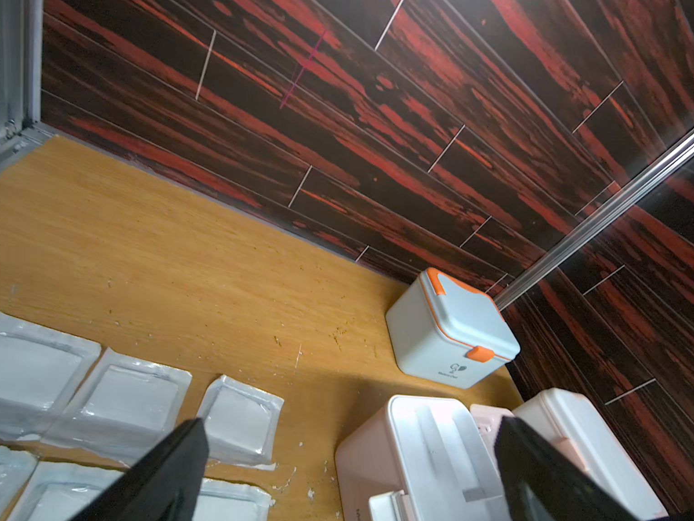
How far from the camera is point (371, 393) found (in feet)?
1.719

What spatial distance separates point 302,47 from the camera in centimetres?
49.6

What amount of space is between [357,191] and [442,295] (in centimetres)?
27.6

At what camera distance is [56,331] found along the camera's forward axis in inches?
12.62

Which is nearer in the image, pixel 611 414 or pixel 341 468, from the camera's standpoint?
pixel 341 468

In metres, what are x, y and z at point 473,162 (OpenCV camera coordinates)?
(0.274, -0.198, 0.665)

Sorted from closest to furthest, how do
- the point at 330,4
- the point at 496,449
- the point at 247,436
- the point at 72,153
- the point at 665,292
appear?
the point at 496,449, the point at 247,436, the point at 330,4, the point at 72,153, the point at 665,292

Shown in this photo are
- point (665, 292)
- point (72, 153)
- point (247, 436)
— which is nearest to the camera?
point (247, 436)

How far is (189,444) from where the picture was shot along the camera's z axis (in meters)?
0.076

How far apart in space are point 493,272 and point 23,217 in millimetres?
1006

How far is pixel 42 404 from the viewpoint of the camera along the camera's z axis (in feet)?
0.928

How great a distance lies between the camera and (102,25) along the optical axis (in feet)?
1.502

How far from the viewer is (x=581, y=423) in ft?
1.753

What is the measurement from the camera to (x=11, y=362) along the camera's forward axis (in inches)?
11.33

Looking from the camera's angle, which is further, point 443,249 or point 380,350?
point 443,249

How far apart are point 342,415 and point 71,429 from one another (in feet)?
1.039

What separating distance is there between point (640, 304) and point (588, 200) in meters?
0.259

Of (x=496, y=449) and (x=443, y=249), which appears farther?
(x=443, y=249)

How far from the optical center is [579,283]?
0.817 metres

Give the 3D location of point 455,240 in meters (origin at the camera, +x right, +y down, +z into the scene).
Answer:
(0.284, -0.048, 0.805)

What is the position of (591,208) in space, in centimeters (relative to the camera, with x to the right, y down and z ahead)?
(64.5, -12.8, 81.0)

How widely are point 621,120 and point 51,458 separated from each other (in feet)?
3.367

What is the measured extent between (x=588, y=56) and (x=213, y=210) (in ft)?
2.459
